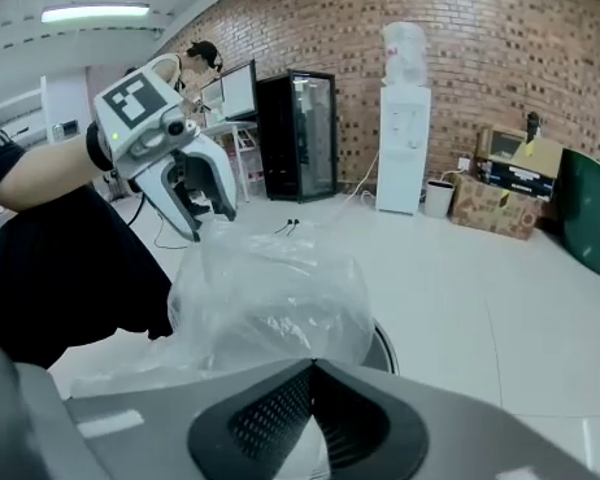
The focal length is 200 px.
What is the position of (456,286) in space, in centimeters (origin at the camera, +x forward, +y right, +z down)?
(63.3, 62.7, 17.1)

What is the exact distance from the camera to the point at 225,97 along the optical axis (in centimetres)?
157.6

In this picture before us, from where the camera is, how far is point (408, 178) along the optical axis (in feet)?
3.883

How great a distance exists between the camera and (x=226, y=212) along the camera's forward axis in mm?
228

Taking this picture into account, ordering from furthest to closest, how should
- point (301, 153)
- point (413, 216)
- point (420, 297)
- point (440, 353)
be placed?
point (301, 153), point (413, 216), point (420, 297), point (440, 353)

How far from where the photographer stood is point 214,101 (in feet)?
5.699

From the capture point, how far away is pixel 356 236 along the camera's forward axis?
1069mm

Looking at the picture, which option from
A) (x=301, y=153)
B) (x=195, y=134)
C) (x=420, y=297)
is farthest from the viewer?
(x=301, y=153)

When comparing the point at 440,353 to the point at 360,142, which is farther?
the point at 360,142

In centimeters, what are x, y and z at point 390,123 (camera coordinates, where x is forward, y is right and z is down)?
(109.1, 55.2, -75.0)

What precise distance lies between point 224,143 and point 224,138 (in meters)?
0.067

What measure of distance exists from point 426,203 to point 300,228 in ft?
3.060

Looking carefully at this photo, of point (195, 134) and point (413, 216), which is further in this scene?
point (413, 216)

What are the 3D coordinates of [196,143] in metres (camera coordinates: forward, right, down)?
(0.215, -0.124, -0.118)

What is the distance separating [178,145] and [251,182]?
6.410 ft

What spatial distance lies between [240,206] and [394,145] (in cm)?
136.0

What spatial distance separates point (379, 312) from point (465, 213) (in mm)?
1047

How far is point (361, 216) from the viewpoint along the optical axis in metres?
1.331

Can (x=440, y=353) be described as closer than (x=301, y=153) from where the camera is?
Yes

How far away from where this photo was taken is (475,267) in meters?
0.709

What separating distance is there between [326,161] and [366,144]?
0.386 metres

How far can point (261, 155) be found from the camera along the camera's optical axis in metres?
1.699

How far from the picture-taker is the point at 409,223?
117.2 centimetres
